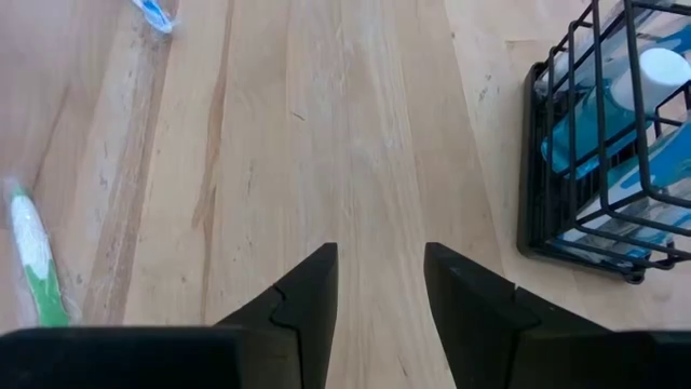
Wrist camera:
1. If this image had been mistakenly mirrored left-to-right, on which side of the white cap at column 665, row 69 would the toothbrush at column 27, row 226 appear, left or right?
Right
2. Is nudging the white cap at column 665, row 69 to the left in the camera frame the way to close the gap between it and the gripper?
Yes
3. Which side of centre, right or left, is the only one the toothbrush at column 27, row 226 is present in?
Left
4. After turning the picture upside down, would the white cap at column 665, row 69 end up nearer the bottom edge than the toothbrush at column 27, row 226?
Yes
